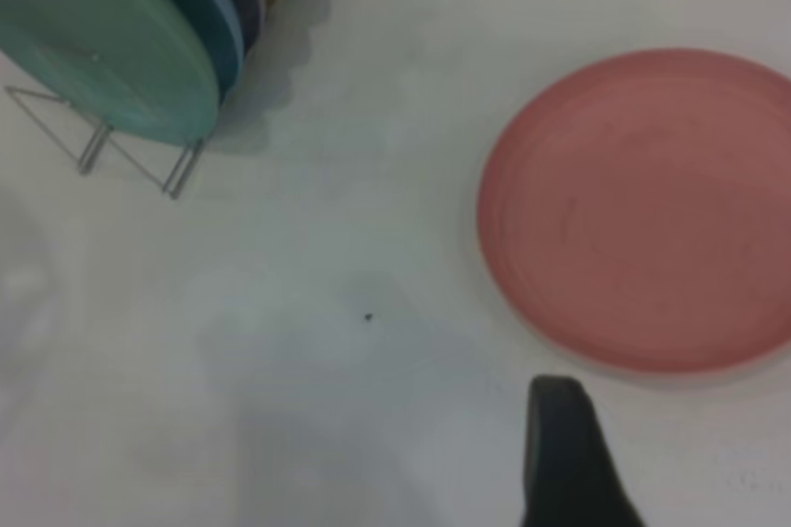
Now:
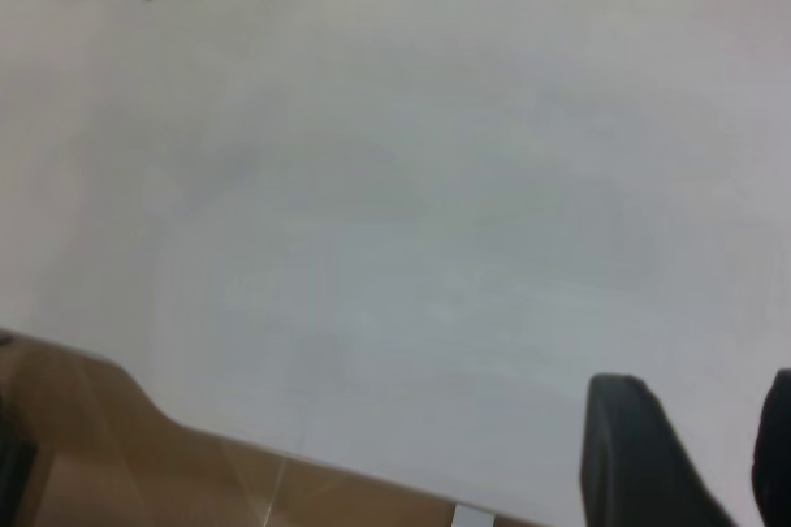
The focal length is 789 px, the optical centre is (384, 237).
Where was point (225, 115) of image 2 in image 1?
[424, 473]
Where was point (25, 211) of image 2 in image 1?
out of view
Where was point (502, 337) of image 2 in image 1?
out of view
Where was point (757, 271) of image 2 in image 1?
out of view
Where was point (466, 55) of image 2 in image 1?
[748, 392]
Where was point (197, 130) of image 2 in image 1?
[390, 494]
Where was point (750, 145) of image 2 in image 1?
out of view
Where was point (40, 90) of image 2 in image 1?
[226, 432]
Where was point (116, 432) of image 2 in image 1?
out of view
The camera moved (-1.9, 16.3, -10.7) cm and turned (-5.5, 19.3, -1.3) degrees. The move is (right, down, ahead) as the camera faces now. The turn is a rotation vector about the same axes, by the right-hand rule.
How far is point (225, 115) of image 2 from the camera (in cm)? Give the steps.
Same point in image 1: (424, 473)
Lens distortion: small
With the camera's turn undone = (424, 473) rotated by (5.5, -19.3, 1.3) degrees = (149, 398)
Shift in y = 398 − 115 = 283 px
Pixels from centre = 398 − 237 = 161 px
Depth = (focal length × move down − pixels from centre × move ahead) / shift = (789 × 16.3 − 161 × (-10.7)) / 283 = (12860.7 − (-1722.7)) / 283 = 14583.4 / 283 = 51.5 cm
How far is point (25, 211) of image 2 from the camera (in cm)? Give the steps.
Same point in image 1: out of view, so can't triangulate
Depth ≈ 49.3 cm
